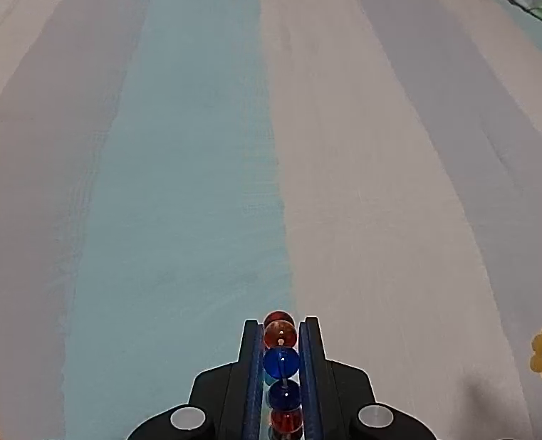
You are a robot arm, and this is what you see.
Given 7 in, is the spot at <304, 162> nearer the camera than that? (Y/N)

N

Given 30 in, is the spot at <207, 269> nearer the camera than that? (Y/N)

Y

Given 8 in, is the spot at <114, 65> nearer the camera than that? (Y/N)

N

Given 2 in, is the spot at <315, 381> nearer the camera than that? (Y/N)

N

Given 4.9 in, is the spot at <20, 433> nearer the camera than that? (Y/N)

N

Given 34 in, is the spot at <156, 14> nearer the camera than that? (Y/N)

Y

